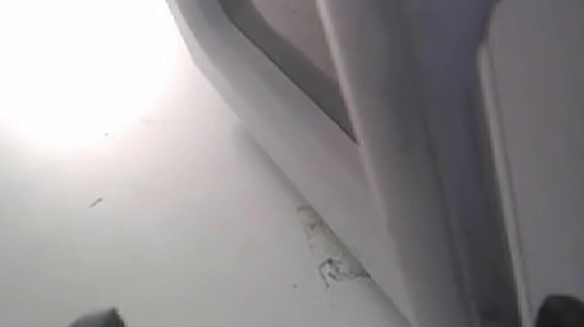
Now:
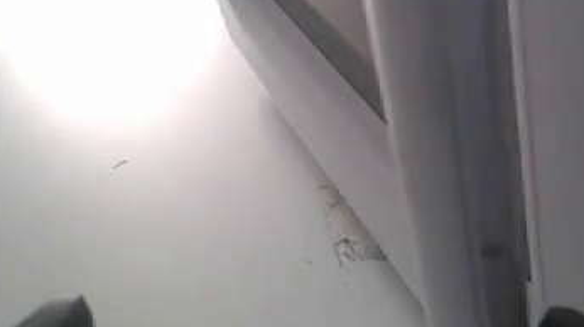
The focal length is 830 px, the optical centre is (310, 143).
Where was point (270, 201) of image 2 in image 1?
[251, 227]
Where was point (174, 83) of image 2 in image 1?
[144, 115]
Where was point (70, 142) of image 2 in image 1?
[43, 183]
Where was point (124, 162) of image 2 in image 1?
[100, 199]
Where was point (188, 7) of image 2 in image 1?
[150, 37]
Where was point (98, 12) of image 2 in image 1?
[60, 48]
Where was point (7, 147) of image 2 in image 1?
out of view
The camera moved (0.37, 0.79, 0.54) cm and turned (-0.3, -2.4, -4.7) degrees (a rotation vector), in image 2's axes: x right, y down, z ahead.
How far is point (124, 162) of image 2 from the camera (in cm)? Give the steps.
Same point in image 1: (100, 199)
Lens distortion: small
Corrected for the turn = (100, 199) rotated by (0.3, 2.4, 4.7) degrees = (133, 178)
Shift in y = 178 − 162 = 16 px
Pixels from centre = 178 − 143 = 35 px
Depth = (focal length × move down − pixels from centre × move ahead) / shift = (830 × 0.79 − 35 × 0.54) / 16 = (655.7 − 18.9) / 16 = 636.8 / 16 = 39.8 cm
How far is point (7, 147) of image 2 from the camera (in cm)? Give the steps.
Same point in image 1: out of view, so can't triangulate
Depth ≈ 43.9 cm
